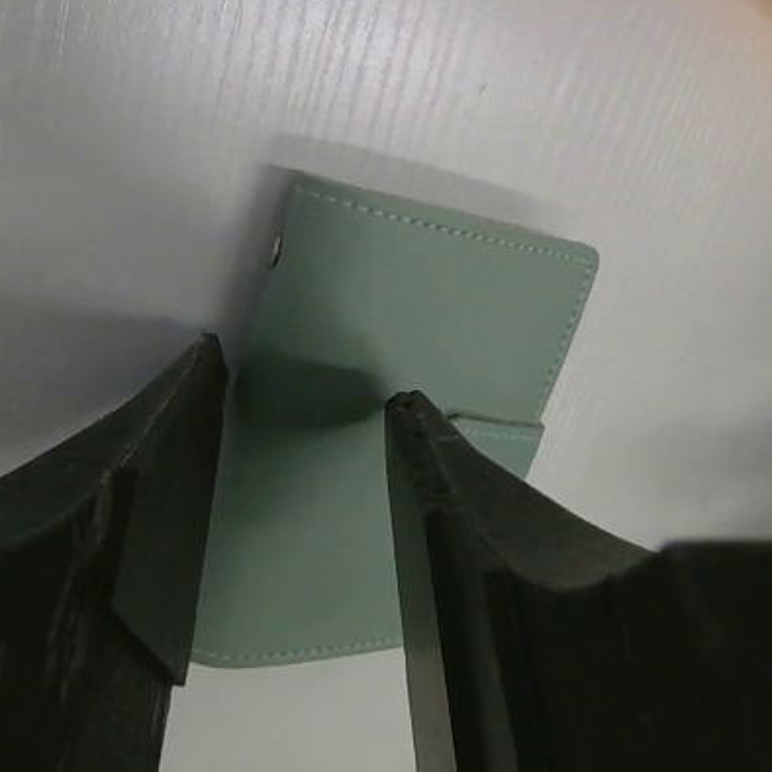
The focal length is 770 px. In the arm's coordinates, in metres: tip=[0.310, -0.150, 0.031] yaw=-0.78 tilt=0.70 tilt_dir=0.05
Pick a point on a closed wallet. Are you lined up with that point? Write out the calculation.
Closed wallet: pixel (426, 320)
Spot straight below the gripper: (303, 404)
Error right in the picture ≈ 0.027 m
Error up in the picture ≈ 0.013 m
Picture right, in the arm's axes = (cos(yaw), sin(yaw)) = (cos(-0.78), sin(-0.78)) = (0.711, -0.703)
Picture up, in the arm's axes = (-sin(yaw), cos(yaw)) = (0.703, 0.711)
Move = error right * picture right + error up * picture up = 0.027 * (0.711, -0.703) + 0.013 * (0.703, 0.711) = (0.028, -0.010) m
Target = tip + move = (0.310, -0.150) + (0.028, -0.010) = (0.338, -0.160) m
Distance to move = sqrt(0.028^2 + (-0.010)^2) = 0.030 m
Lined up (within 0.02 m)? 0.030 >= 0.02, so no
